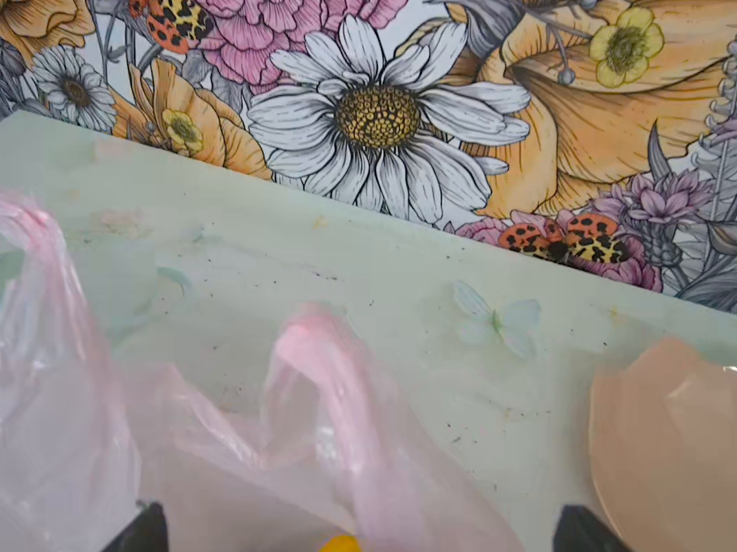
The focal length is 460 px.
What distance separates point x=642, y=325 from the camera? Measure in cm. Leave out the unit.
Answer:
54.2
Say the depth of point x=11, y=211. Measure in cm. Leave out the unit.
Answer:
19.5
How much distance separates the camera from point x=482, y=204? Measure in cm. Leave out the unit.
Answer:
58.6
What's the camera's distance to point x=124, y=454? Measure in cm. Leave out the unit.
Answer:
21.4
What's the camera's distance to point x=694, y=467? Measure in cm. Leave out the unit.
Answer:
43.7
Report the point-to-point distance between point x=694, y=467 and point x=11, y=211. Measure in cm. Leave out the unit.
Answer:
55.1
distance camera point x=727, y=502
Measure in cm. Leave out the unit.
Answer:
42.0
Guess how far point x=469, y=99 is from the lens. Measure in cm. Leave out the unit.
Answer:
49.6
